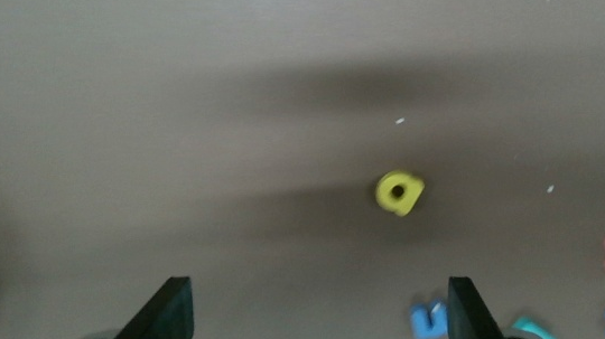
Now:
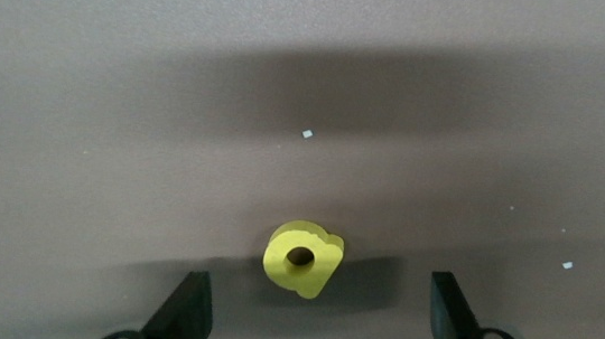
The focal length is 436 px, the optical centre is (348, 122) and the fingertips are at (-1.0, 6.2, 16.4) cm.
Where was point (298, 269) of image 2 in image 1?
[395, 198]
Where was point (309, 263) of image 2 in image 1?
[403, 194]
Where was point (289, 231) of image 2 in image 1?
[392, 176]
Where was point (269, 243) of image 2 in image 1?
[383, 179]
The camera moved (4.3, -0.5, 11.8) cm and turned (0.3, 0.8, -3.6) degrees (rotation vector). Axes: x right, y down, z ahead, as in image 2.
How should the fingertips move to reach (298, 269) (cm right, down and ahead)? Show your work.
Match in image 1: (395, 198)
Lens distortion: small
Corrected for the turn = (395, 198) rotated by (-0.3, -0.8, 3.6) degrees = (384, 203)
Shift in x = 384 - 298 = 86 px
Pixels from centre = 384 - 348 = 36 px
Depth = (focal length × move right - pixels from centre × move ahead) / shift = (436 × 4.3 - 36 × 11.8) / 86 = (1874.8 - 424.8) / 86 = 1450 / 86 = 16.9 cm
Right of the camera = (x - centre x) × depth / focal length = (298 - 348) × 16.9 / 436 = -1.9 cm
Down from the camera = (y - centre y) × depth / focal length = (269 - 122) × 16.9 / 436 = 5.7 cm
From the fingertips = (right, down, depth) - fingertips = (-1.9, 5.7, 16.9) - (-1.0, 6.2, 16.4) = (-0.9, -0.5, 0.5) cm
Would closing now pinch that exact spot? yes
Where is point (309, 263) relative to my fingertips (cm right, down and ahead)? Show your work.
Match in image 1: (403, 194)
Lens distortion: small
Corrected for the turn = (403, 194) rotated by (-0.3, -0.8, 3.6) degrees = (392, 199)
Shift in x = 392 - 309 = 83 px
Pixels from centre = 392 - 348 = 44 px
Depth = (focal length × move right - pixels from centre × move ahead) / shift = (436 × 4.3 - 44 × 11.8) / 83 = (1874.8 - 519.2) / 83 = 1355.6 / 83 = 16.3 cm
Right of the camera = (x - centre x) × depth / focal length = (309 - 348) × 16.3 / 436 = -1.5 cm
Down from the camera = (y - centre y) × depth / focal length = (263 - 122) × 16.3 / 436 = 5.3 cm
From the fingertips = (right, down, depth) - fingertips = (-1.5, 5.3, 16.3) - (-1.0, 6.2, 16.4) = (-0.5, -0.9, -0.1) cm
Would closing now pinch that exact spot? yes
